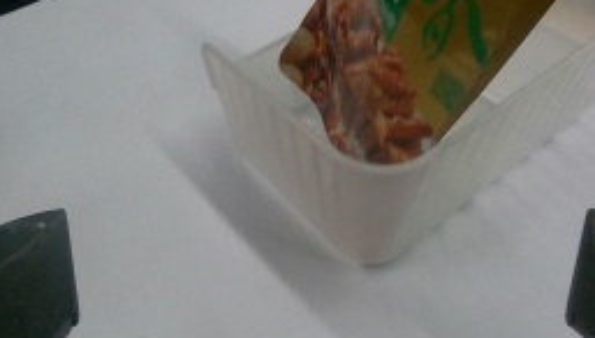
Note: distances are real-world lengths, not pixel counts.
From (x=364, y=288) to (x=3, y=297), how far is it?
209 mm

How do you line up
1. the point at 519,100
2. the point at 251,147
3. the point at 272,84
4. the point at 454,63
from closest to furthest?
the point at 454,63, the point at 519,100, the point at 251,147, the point at 272,84

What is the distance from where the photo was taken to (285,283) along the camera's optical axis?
0.851 feet

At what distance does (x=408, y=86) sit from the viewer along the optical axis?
215 millimetres

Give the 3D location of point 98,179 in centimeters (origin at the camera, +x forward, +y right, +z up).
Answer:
(31.3, -12.6, -0.7)

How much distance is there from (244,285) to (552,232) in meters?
0.17

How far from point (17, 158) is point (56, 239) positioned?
0.956ft

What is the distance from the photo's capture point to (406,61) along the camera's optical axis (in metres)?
0.21

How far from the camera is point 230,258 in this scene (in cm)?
27.1

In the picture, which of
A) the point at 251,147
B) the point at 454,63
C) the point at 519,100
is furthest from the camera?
the point at 251,147

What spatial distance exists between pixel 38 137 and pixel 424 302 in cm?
27.3

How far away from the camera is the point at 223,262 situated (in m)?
0.27

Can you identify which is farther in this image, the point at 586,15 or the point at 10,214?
the point at 586,15

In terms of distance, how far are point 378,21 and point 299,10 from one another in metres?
0.21

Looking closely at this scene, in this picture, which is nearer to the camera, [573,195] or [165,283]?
[165,283]

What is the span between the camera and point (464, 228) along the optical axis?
10.90 inches

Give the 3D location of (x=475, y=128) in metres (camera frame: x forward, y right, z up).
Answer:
(0.211, 0.073, 0.016)

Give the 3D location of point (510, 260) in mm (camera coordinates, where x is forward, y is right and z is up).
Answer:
(264, 111, -48)

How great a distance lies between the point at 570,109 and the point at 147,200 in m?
0.25

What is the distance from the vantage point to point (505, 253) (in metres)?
0.27

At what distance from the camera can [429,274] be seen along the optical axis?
260 mm

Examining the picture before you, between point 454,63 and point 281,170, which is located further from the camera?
point 281,170

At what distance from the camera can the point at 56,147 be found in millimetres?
333
